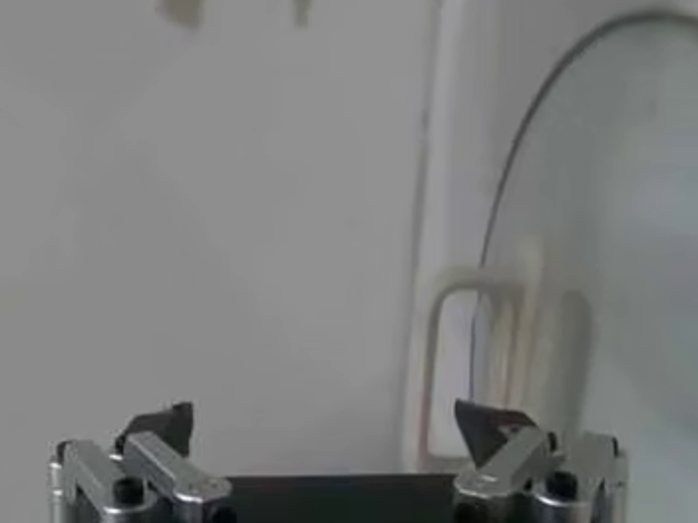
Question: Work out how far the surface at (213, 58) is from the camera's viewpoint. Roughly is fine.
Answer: about 0.61 m

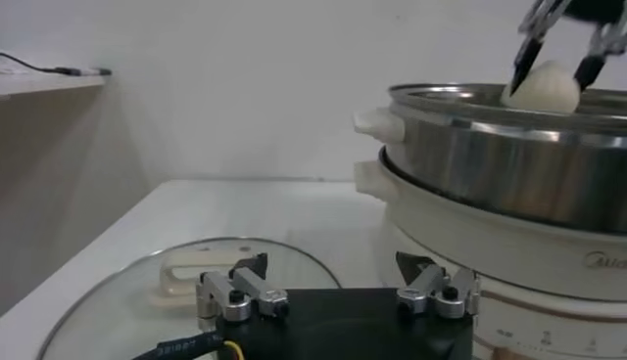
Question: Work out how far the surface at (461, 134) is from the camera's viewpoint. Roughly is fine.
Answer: about 0.23 m

